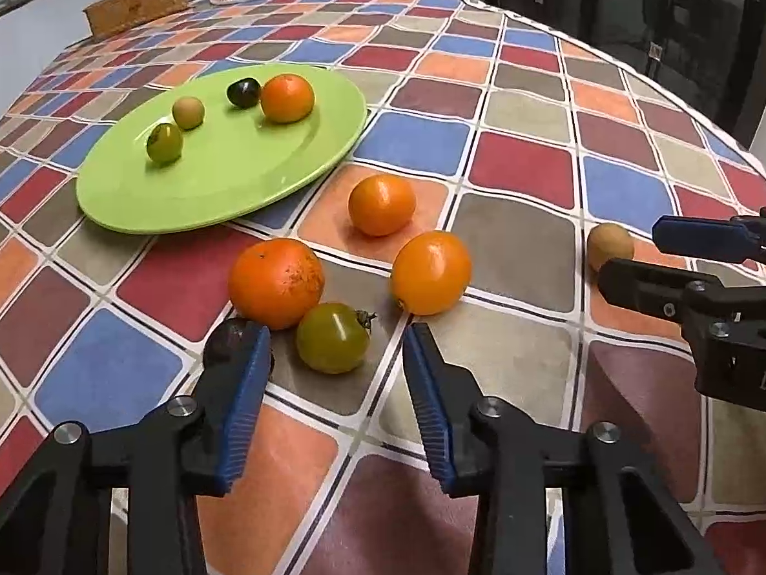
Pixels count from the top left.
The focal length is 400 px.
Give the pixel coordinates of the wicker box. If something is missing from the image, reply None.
135,5

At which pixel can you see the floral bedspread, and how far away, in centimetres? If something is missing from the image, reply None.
None

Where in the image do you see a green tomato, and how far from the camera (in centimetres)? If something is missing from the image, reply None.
331,337, 14 centimeters

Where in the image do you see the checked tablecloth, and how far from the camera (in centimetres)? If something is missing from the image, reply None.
522,174, 23 centimeters

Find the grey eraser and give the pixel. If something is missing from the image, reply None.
None

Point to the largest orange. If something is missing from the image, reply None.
275,283

